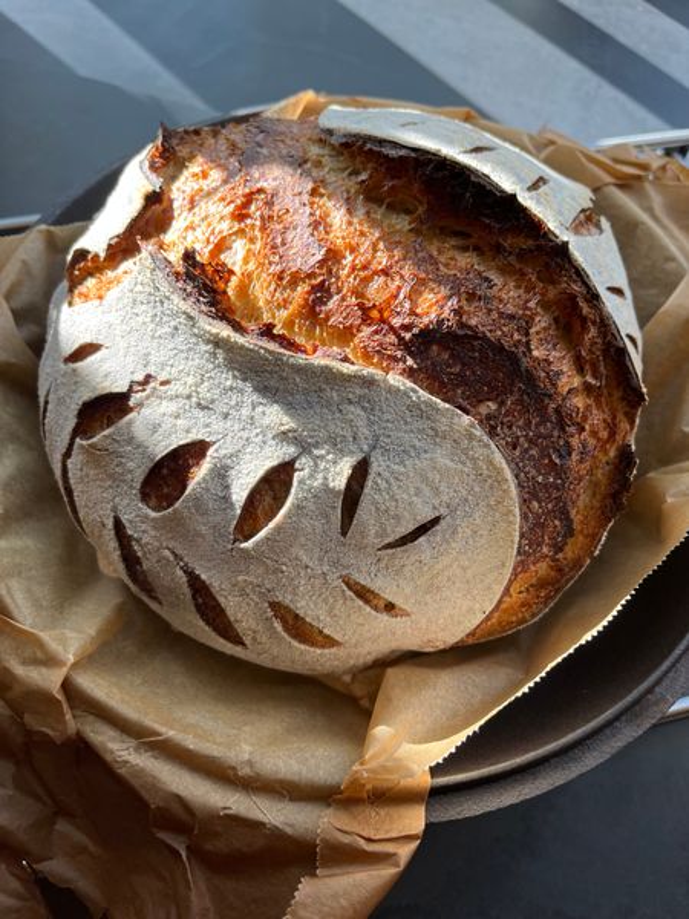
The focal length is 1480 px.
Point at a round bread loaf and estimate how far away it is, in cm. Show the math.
Position in the image: (343, 383)
Edges: (40, 379), (642, 392)
Size in pixels = sqrt((642 - 40)^2 + (392 - 379)^2) = 602 px
Real size: about 22.0 cm
Distance = focal length * real size / size in pixels = 1480 * 22.0 / 602 = 54.1 cm
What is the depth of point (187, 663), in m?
0.568
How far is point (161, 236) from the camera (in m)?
0.577
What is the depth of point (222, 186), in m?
0.580
